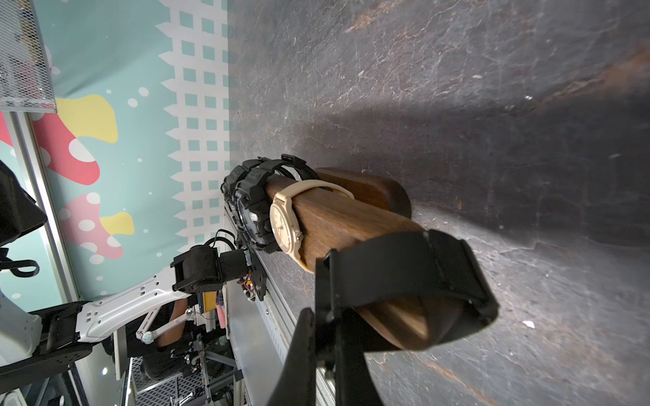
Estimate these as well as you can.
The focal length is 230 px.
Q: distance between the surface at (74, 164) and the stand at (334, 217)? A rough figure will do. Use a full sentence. As the crow flies, the surface at (74, 164) to the stand at (334, 217) is 30 inches.
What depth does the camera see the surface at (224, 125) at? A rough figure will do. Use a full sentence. The surface at (224, 125) lies at roughly 28 inches from the camera.
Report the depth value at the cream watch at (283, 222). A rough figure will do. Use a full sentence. The cream watch at (283, 222) has a depth from the camera of 6 inches.
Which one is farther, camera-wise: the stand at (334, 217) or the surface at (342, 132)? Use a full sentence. Comparing the stand at (334, 217) with the surface at (342, 132), the object at greater depth is the surface at (342, 132).
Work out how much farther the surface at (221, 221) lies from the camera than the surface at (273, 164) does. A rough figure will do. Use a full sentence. How much farther the surface at (221, 221) is than the surface at (273, 164) from the camera: 24 inches.
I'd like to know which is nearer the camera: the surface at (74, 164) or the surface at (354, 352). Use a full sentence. Of the surface at (74, 164) and the surface at (354, 352), the shallower in depth is the surface at (354, 352).
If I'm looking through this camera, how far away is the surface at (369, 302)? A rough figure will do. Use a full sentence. The range from the camera to the surface at (369, 302) is 3 inches.
